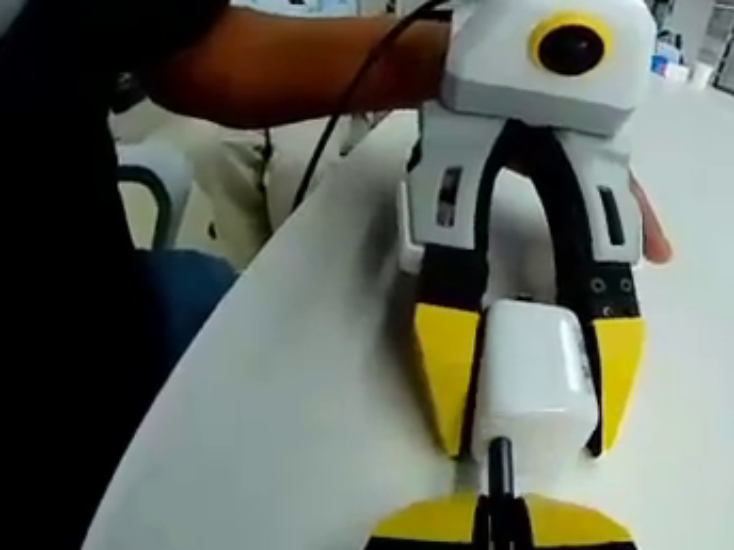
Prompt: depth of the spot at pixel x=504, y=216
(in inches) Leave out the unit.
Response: 11

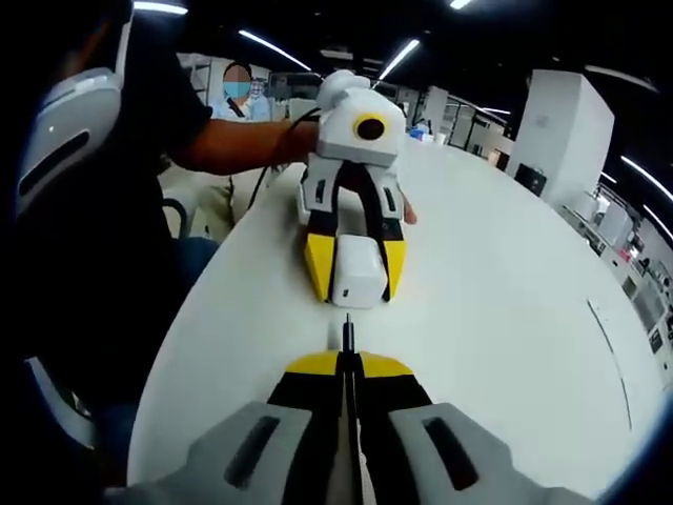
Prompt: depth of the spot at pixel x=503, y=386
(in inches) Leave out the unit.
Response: 5

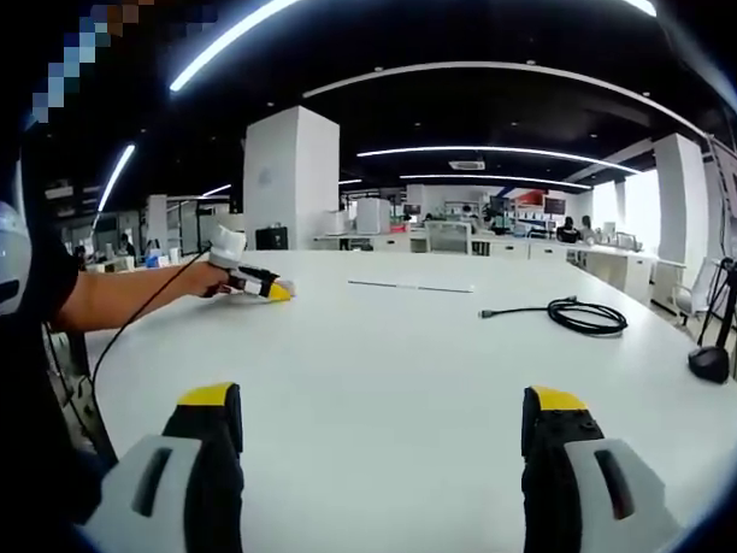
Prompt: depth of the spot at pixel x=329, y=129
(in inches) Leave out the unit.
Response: 134

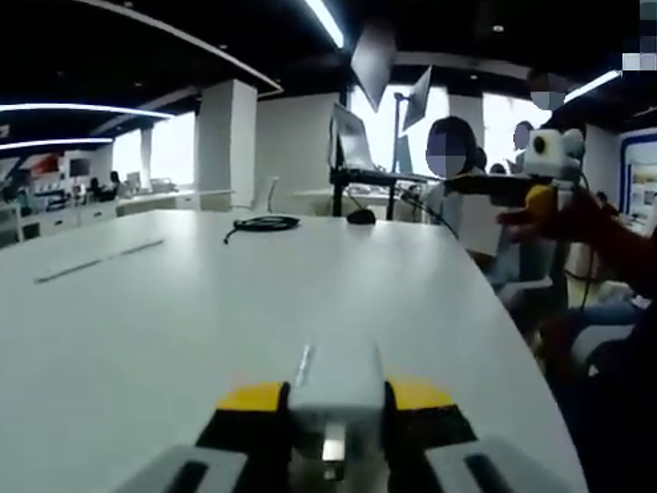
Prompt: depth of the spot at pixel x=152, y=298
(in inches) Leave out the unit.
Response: 10

